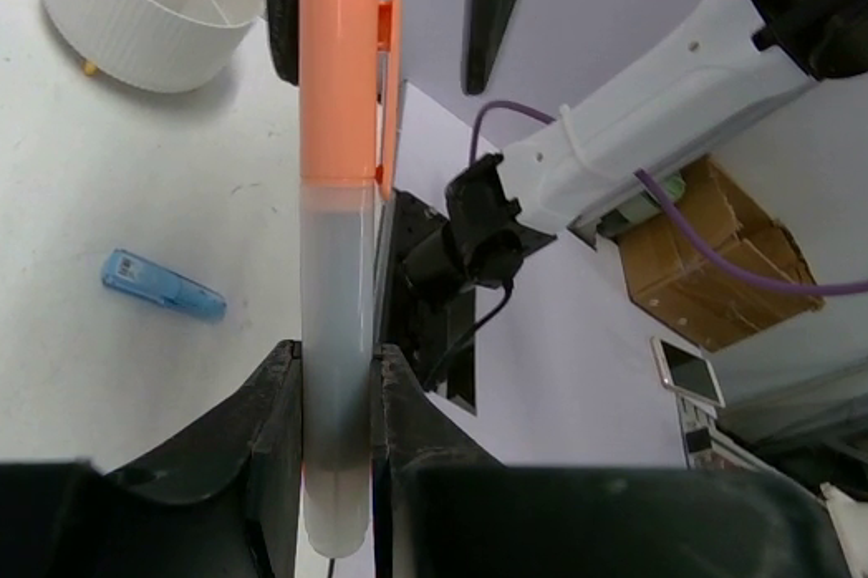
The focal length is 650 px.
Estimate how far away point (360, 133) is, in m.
0.118
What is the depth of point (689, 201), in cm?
86.7
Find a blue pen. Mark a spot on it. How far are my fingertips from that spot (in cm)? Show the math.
Where the fingertips would meet: at (340, 359), depth: about 14.9 cm
Blue pen: at (128, 272), depth: about 41.5 cm
Forward = object depth - fingertip depth = 41.5 - 14.9 = 26.6 cm
Right of the fingertips: about -14.5 cm
Down from the fingertips: about -2.6 cm
Distance = sqrt(forward^2 + right^2 + down^2) = sqrt(26.6^2 + (-14.5)^2 + (-2.6)^2) = 30.4 cm
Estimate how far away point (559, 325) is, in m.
0.747
